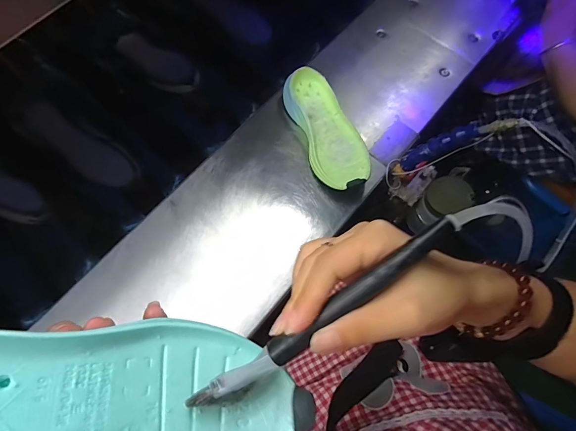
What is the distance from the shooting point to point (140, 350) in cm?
19.7

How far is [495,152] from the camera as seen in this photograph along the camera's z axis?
0.86 m

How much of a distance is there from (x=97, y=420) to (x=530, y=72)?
0.97 meters

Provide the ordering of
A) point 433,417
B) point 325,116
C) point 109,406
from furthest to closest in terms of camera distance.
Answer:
point 325,116, point 433,417, point 109,406

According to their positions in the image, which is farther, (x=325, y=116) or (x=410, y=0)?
(x=410, y=0)

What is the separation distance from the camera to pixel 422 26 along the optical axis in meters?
0.70

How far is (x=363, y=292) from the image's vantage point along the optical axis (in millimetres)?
186

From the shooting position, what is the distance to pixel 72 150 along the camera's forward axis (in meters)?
0.57

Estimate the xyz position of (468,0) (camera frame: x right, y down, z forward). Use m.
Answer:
(0.368, -0.440, 0.713)

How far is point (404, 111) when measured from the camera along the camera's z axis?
0.61 m

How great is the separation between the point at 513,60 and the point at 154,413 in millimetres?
1078

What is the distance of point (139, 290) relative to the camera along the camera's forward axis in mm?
488

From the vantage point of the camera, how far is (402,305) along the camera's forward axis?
0.18 meters

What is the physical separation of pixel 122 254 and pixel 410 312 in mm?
441

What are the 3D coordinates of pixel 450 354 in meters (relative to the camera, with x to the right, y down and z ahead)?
(0.134, 0.115, 0.288)

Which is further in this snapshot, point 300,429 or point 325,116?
point 325,116

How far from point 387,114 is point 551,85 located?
13.89 inches

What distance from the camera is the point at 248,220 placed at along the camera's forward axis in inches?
20.76

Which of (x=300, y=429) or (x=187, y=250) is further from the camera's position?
(x=187, y=250)

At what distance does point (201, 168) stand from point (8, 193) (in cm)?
28.5

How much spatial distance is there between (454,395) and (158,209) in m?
0.46

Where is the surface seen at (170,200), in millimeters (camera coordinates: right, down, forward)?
(-182, -23, 541)

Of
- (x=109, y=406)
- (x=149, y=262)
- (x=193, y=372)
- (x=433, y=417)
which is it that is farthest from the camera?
(x=149, y=262)
